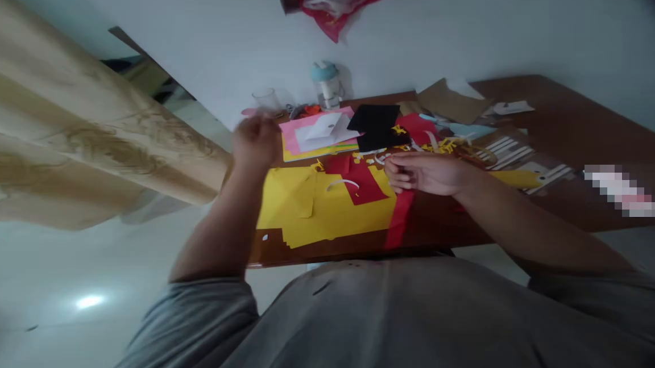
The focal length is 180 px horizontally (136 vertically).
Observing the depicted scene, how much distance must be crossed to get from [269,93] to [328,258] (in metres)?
0.716

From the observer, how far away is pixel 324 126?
0.606 m

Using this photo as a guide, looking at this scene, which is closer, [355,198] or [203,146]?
[355,198]

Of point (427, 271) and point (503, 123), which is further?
point (503, 123)

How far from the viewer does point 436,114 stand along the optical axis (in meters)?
0.588

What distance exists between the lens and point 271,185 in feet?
1.744

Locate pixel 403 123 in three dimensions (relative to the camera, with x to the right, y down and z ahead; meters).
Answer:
(0.251, -0.264, 0.568)

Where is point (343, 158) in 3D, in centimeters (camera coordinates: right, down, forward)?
(5.2, -10.3, 54.9)

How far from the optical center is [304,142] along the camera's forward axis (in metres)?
0.605

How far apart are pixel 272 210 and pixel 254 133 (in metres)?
0.285

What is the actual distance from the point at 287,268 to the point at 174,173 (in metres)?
0.991

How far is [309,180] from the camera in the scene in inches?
20.51

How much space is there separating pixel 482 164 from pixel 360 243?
41.4 cm

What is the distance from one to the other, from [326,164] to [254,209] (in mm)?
299

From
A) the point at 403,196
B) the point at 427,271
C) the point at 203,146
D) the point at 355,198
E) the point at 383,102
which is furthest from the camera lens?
the point at 203,146

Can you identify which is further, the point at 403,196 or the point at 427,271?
the point at 403,196

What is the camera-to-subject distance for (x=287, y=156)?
594 mm

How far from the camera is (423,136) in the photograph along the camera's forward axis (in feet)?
1.632

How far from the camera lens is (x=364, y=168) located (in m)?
0.514

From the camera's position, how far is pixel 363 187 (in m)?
0.482

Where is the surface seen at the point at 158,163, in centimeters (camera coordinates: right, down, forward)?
(-83.6, -13.8, 95.0)

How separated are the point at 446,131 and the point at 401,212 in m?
0.426

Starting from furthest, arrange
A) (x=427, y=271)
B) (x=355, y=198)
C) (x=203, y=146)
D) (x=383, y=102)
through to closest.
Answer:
1. (x=203, y=146)
2. (x=383, y=102)
3. (x=355, y=198)
4. (x=427, y=271)
